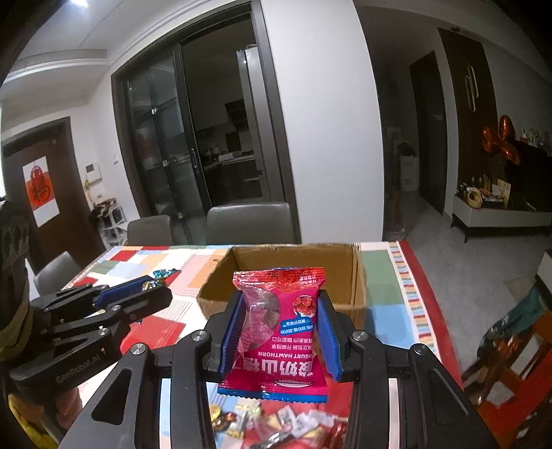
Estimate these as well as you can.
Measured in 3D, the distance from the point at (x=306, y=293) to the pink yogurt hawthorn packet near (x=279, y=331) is 1.0 inches.
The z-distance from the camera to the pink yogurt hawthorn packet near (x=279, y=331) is 4.1 inches.
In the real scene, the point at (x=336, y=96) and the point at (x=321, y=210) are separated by 30.0 inches, point to point.
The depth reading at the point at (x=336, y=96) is 40.4 inches.
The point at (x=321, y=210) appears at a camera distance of 55.8 inches.
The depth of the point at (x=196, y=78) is 108.9 inches.
